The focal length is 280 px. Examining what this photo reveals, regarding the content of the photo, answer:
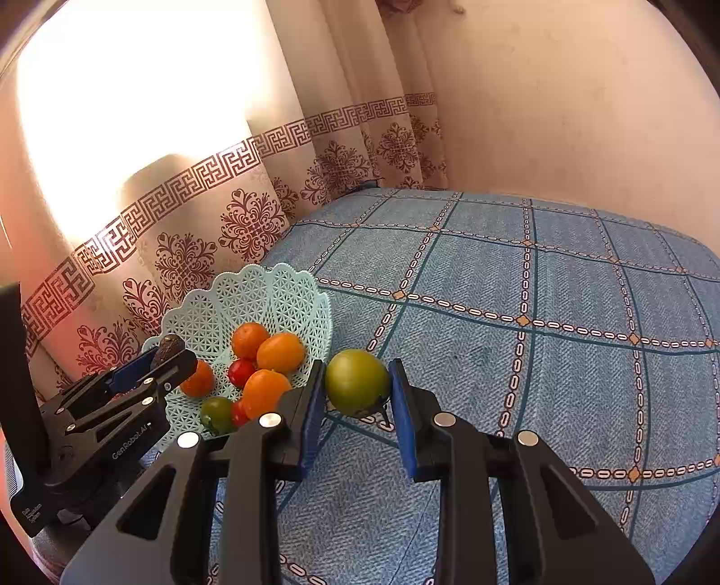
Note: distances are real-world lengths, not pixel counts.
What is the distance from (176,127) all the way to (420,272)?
41.7 cm

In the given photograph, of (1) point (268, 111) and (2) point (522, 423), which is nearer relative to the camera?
(2) point (522, 423)

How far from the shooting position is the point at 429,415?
7.8 cm

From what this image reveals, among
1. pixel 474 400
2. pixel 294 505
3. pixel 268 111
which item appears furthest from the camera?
pixel 268 111

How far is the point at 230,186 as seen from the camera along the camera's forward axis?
371mm

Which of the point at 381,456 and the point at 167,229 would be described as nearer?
the point at 381,456

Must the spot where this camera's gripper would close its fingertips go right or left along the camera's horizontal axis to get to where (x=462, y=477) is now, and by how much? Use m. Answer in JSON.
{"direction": "right", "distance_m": 0.023}

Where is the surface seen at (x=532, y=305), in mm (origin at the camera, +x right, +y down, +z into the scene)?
(165, 8, 226)

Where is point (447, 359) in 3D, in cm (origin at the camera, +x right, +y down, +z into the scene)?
(7.3, 5.1, 21.3)

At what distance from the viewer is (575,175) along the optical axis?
2.243 feet

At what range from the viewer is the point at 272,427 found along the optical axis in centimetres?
7.0

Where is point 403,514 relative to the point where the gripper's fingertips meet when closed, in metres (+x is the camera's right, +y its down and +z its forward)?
(0.028, 0.101, 0.006)

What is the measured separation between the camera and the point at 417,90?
76.2cm

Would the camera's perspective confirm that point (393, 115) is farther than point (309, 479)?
Yes

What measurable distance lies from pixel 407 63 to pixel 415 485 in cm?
109.6

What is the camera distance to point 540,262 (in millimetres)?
263

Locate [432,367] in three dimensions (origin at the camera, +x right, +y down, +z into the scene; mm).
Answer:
(59, 56, 211)

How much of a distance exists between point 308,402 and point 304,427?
1.2cm

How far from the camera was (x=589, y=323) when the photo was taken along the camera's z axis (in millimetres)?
190

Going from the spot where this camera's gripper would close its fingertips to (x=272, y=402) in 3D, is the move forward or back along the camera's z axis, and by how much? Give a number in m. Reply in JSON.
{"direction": "forward", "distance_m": 0.042}

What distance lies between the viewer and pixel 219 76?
0.30 metres

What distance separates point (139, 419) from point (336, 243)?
332 mm

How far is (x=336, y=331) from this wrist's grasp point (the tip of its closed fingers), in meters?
0.14

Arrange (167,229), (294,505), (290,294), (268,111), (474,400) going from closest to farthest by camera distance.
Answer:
(294,505)
(474,400)
(290,294)
(167,229)
(268,111)

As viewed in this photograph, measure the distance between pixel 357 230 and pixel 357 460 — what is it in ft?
1.02

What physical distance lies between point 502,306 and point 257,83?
0.50 metres

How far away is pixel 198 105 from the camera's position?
0.979 feet
